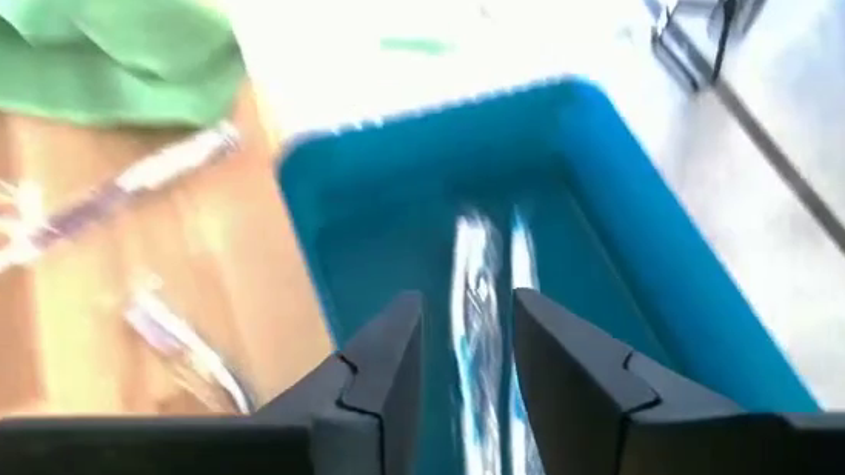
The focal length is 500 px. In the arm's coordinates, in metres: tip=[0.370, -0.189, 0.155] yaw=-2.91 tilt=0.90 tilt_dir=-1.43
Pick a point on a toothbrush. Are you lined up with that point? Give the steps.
Toothbrush: at (196, 151)
Spot straight below the gripper: (408, 422)
Error right in the picture ≈ -0.130 m
Error up in the picture ≈ 0.143 m
Picture right, in the arm's axes = (cos(yaw), sin(yaw)) = (cos(-2.91), sin(-2.91)) = (-0.973, -0.230)
Picture up, in the arm's axes = (-sin(yaw), cos(yaw)) = (0.230, -0.973)
Move = error right × picture right + error up × picture up = -0.130 × (-0.973, -0.230) + 0.143 × (0.230, -0.973) = (0.159, -0.109) m
Target = tip + move = (0.370, -0.189) + (0.159, -0.109) = (0.529, -0.298) m
Length of the move = √(0.159² + (-0.109)²) = 0.193 m
Lined up (within 0.02 m)? 0.193 ≥ 0.02, so no
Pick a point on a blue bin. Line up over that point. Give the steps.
Blue bin: at (531, 149)
Spot straight below the gripper: (408, 422)
Error right in the picture ≈ 0.073 m
Error up in the picture ≈ 0.162 m
Picture right, in the arm's axes = (cos(yaw), sin(yaw)) = (cos(-2.91), sin(-2.91)) = (-0.973, -0.230)
Picture up, in the arm's axes = (-sin(yaw), cos(yaw)) = (0.230, -0.973)
Move = error right × picture right + error up × picture up = 0.073 × (-0.973, -0.230) + 0.162 × (0.230, -0.973) = (-0.034, -0.174) m
Target = tip + move = (0.370, -0.189) + (-0.034, -0.174) = (0.336, -0.363) m
Length of the move = √((-0.034)² + (-0.174)²) = 0.177 m
Lined up before the move (within 0.02 m)? 0.177 ≥ 0.02, so no
